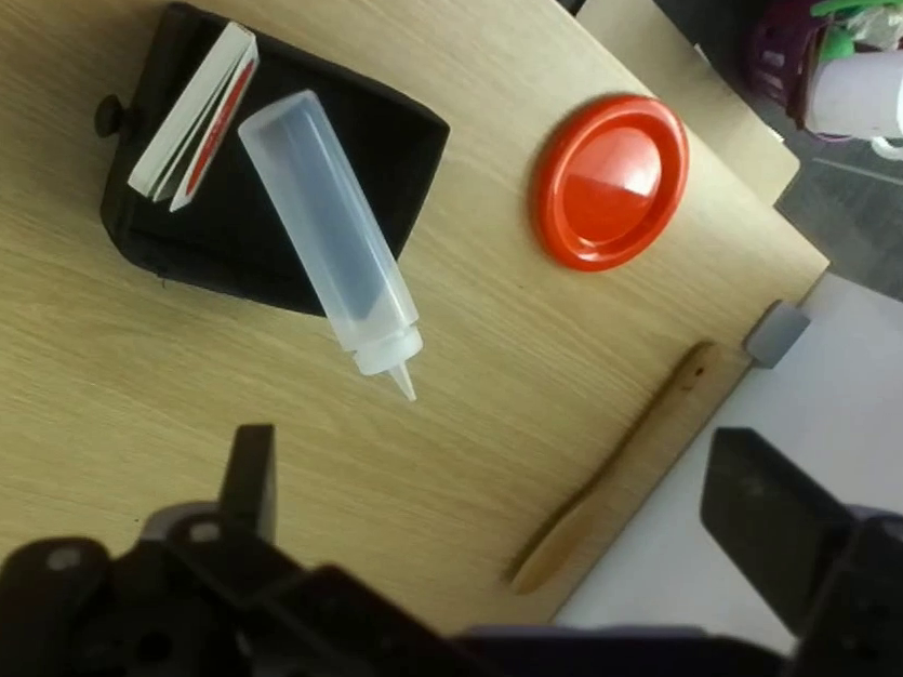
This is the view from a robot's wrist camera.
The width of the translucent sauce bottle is 0.050 metres.
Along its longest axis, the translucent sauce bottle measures 0.194 metres.
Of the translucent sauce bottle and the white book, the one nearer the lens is the white book.
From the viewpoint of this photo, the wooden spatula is 0.757 metres away.
